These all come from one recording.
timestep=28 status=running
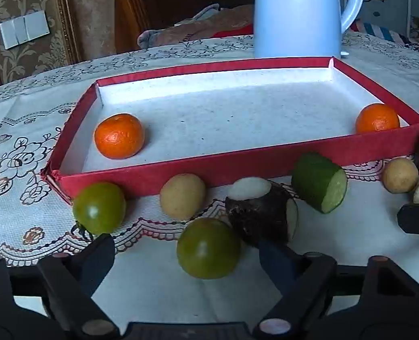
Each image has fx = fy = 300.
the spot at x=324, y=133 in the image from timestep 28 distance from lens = 267 millimeters
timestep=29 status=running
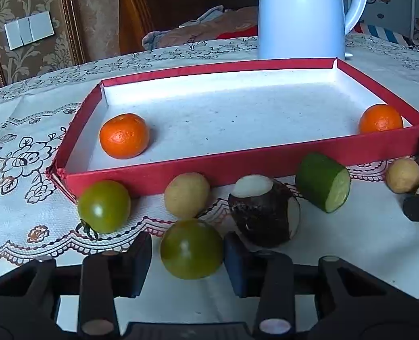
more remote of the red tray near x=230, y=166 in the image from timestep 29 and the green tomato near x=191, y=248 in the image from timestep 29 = the red tray
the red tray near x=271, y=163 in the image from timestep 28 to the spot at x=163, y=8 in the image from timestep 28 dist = 1249 millimeters
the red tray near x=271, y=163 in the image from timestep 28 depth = 207 millimeters
